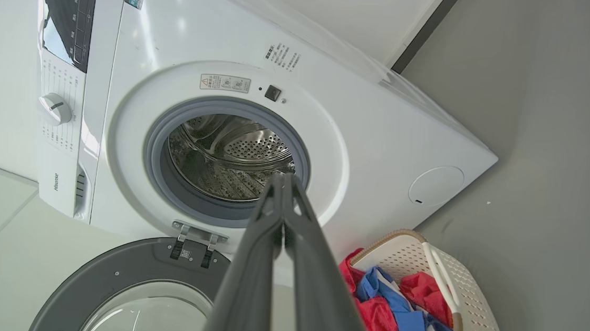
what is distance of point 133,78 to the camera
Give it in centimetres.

About 39.8 centimetres from the camera.

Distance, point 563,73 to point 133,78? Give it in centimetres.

78.5 centimetres or so.

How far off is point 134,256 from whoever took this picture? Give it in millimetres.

547 millimetres or so.

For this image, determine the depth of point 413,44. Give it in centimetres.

It's 95.9 centimetres away.

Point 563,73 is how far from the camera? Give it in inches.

Maybe 20.0 inches.

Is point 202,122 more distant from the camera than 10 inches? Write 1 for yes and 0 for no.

1

